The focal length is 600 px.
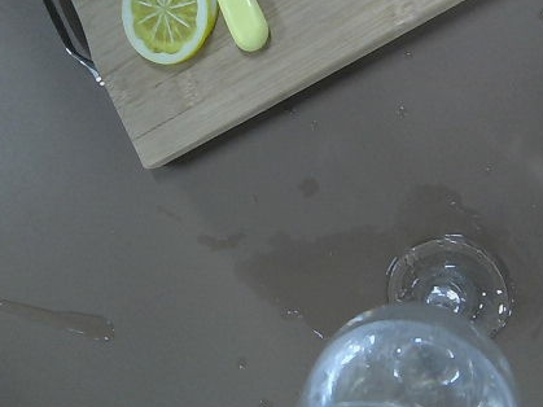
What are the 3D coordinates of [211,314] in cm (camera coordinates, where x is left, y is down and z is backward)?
(4.0, 7.5, -40.8)

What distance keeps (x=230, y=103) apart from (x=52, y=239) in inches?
7.14

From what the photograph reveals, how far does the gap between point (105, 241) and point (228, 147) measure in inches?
4.66

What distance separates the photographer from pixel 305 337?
0.386 metres

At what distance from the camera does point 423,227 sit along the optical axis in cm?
34.7

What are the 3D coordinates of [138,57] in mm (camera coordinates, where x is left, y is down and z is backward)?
(82, -90, -376)

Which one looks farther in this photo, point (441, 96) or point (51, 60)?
point (51, 60)

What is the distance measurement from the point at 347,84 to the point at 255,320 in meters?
0.164

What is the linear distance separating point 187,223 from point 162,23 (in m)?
0.128

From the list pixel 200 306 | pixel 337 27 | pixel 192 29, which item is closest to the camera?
pixel 337 27

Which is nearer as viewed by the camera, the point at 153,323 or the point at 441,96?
the point at 441,96

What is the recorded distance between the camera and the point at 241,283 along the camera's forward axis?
0.396m

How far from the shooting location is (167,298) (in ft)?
1.374

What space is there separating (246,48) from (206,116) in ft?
0.161

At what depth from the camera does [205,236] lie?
40.0 centimetres

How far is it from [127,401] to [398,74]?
30.2cm

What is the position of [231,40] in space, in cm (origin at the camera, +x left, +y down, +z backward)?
(2.3, -9.5, -35.2)

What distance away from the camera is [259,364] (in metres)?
0.401

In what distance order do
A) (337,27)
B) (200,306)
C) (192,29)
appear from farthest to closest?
(200,306) → (192,29) → (337,27)

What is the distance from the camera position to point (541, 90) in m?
0.312

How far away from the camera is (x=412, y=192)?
34.5 cm

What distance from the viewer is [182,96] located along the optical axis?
1.213 ft

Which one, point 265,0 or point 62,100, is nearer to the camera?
point 265,0
